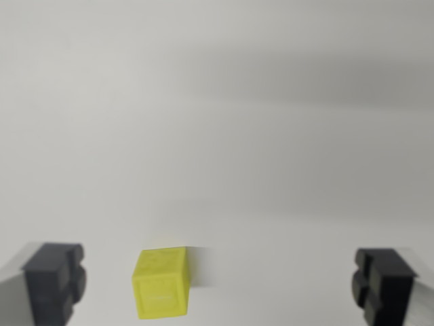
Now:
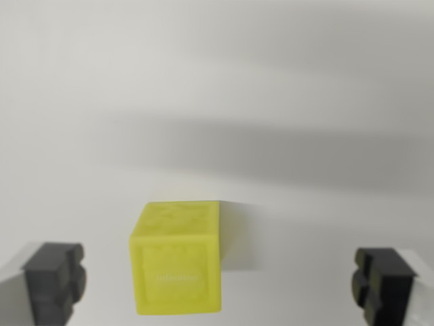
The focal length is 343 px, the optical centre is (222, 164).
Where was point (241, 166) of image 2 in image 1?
[197, 225]
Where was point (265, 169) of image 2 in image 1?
[211, 226]
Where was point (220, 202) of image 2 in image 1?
[186, 247]
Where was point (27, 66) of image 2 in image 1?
[66, 179]
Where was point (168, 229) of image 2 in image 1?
[153, 270]
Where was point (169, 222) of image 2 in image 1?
[154, 264]
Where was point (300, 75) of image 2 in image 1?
[225, 173]
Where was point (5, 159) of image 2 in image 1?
[54, 231]
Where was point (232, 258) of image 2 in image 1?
[197, 280]
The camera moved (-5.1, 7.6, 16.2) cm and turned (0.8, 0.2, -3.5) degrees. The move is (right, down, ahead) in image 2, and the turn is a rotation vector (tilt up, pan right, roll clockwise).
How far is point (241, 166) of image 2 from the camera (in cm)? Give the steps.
Same point in image 1: (197, 225)
Lens distortion: small
Corrected for the turn = (197, 225) rotated by (-0.8, -0.2, 3.5) degrees = (192, 228)
Shift in y = 228 − 166 = 62 px
Pixels from centre = 228 − 164 = 64 px
Depth = (focal length × move down − pixels from centre × move ahead) ÷ shift = (343 × 7.6 − 64 × 16.2) ÷ 62 = (2606.8 − 1036.8) ÷ 62 = 1570 ÷ 62 = 25.3 cm
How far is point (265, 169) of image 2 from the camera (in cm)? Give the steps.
Same point in image 1: (211, 226)
Lens distortion: small
Corrected for the turn = (211, 226) rotated by (-0.8, -0.2, 3.5) degrees = (206, 230)
Shift in y = 230 − 169 = 61 px
Pixels from centre = 230 − 164 = 66 px
Depth = (focal length × move down − pixels from centre × move ahead) ÷ shift = (343 × 7.6 − 66 × 16.2) ÷ 61 = (2606.8 − 1069.2) ÷ 61 = 1537.6 ÷ 61 = 25.2 cm
